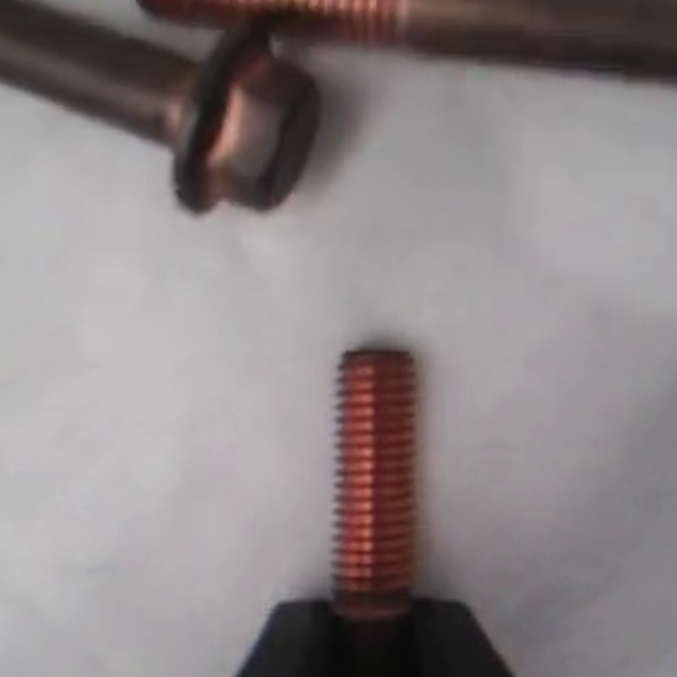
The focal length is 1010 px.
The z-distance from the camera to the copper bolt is 111 mm.
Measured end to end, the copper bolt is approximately 28 mm.
